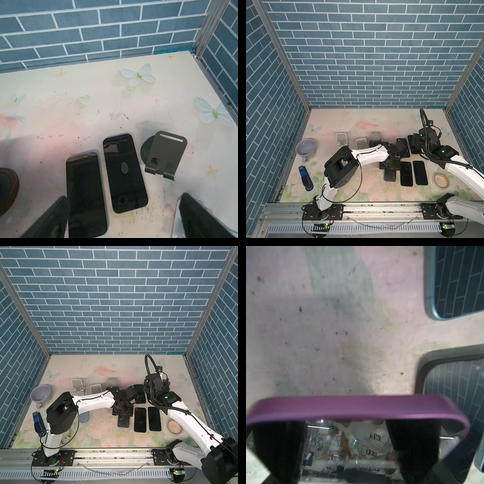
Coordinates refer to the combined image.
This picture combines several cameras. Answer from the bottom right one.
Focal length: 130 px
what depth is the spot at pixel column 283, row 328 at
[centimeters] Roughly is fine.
8

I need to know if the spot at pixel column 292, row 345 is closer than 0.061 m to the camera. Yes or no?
No

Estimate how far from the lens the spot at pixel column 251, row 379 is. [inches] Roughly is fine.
3

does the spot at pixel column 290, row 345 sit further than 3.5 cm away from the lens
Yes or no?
Yes

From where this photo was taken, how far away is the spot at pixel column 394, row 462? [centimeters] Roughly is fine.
8

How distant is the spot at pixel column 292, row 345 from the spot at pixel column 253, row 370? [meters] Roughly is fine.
0.03

